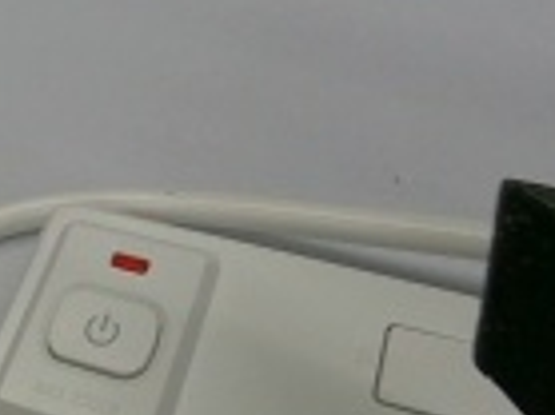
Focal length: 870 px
how far the power button at x=97, y=333 from the spot at x=165, y=5
Use centimeters. A rough figure will do.
11 cm

how far the spot at x=405, y=93 from the spot at x=389, y=257
Use centimeters. A rough figure will do.
5 cm

how far the spot at x=321, y=5 from the spot at x=429, y=309
Use centimeters. A rough figure will do.
10 cm

how far the spot at x=285, y=65 from the spot at x=521, y=277
Use centimeters. A rough figure will do.
12 cm

